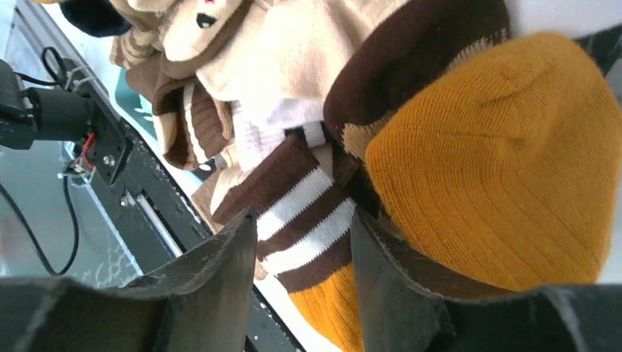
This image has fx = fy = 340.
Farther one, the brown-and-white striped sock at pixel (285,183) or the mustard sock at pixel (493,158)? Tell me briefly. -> The brown-and-white striped sock is further.
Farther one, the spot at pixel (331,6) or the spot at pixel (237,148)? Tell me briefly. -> The spot at pixel (237,148) is further.
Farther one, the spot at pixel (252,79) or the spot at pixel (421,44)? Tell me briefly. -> The spot at pixel (252,79) is further.
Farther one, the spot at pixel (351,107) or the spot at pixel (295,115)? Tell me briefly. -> The spot at pixel (295,115) is further.
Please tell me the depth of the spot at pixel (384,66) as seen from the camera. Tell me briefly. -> 11.5 centimetres or so.
